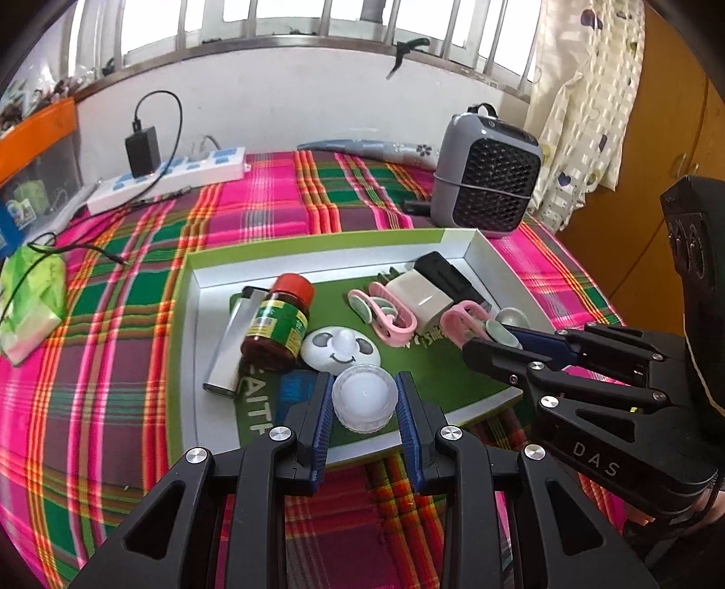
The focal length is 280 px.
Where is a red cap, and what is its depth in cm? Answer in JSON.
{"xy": [295, 285], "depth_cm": 16.4}
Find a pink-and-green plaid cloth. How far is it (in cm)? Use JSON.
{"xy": [381, 534], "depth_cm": 10.6}
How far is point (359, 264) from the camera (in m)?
0.220
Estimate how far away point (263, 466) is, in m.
0.062
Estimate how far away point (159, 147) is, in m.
0.377
